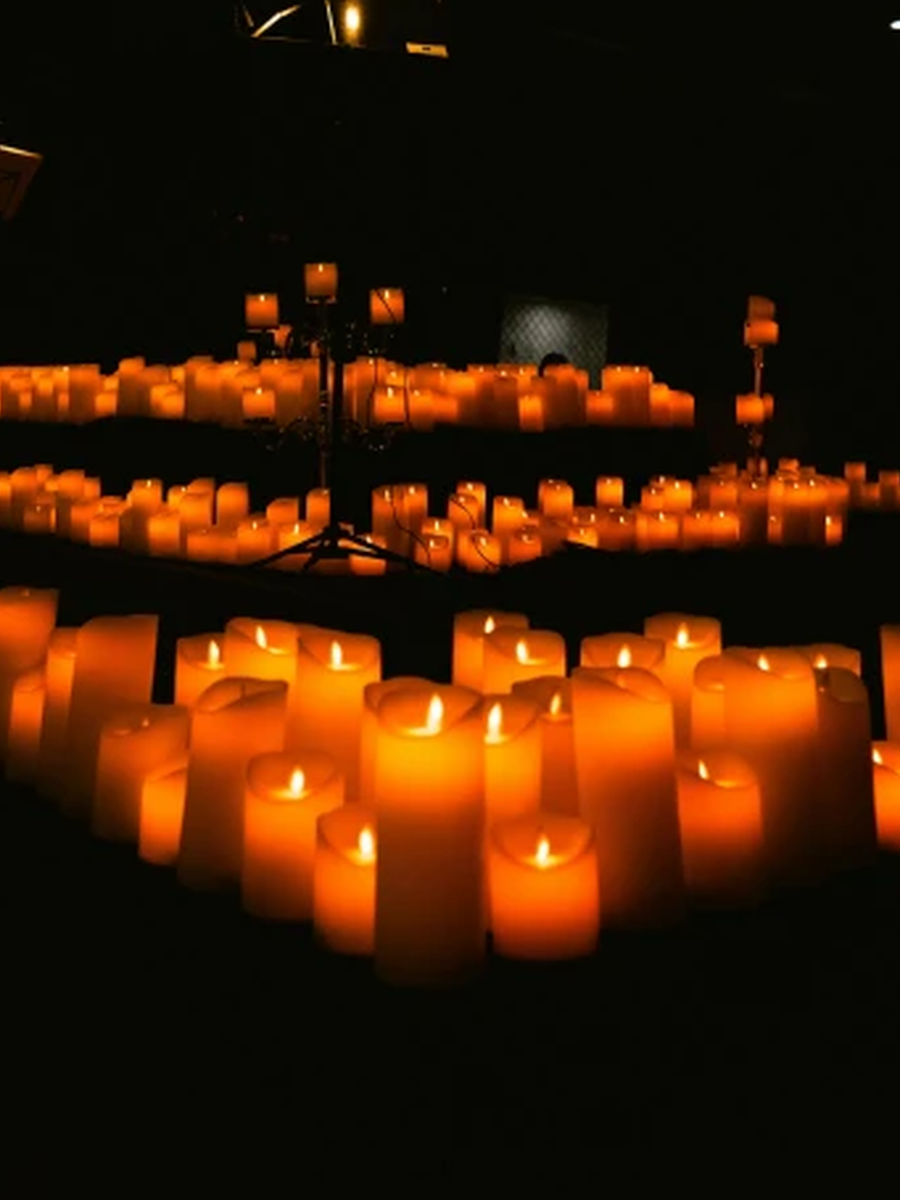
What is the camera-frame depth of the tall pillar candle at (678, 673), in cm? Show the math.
Edge pixels: (649, 616), (688, 744)
True size parallel to the image plane ≈ 12.8 cm
Apparent size = √((688 − 649)² + (744 − 616)²) = 134 px
Focal length ≈ 1390 px
Depth = focal length × true size ÷ apparent size = 1390 × 12.8 ÷ 134 = 132.8 cm
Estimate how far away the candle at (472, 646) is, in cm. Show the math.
Edge pixels: (479, 609), (479, 690)
True size parallel to the image plane ≈ 7.7 cm
Apparent size = 690 − 609 = 81 px
Depth = focal length × true size ÷ apparent size = 1390 × 7.7 ÷ 81 = 132.1 cm
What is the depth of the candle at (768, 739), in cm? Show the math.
Edge pixels: (770, 648), (770, 883)
True size parallel to the image plane ≈ 18.3 cm
Apparent size = 883 − 648 = 235 px
Depth = focal length × true size ÷ apparent size = 1390 × 18.3 ÷ 235 = 108.2 cm
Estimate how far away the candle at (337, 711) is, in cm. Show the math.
Edge pixels: (377, 640), (349, 795)
True size parallel to the image plane ≈ 13.0 cm
Apparent size = √((377 − 349)² + (795 − 640)²) = 158 px
Depth = focal length × true size ÷ apparent size = 1390 × 13.0 ÷ 158 = 114.4 cm
